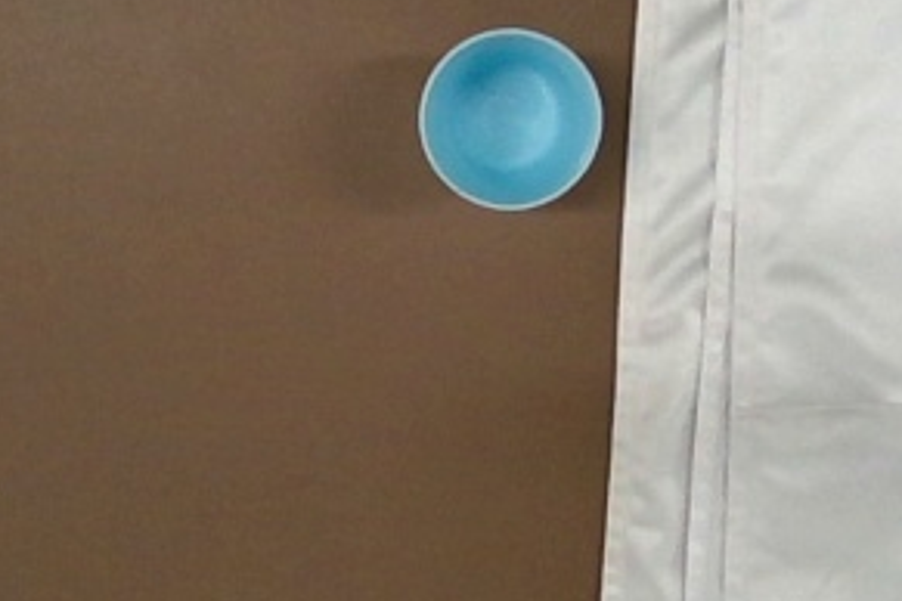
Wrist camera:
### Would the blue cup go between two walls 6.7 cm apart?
nope

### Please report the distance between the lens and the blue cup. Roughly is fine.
58 cm

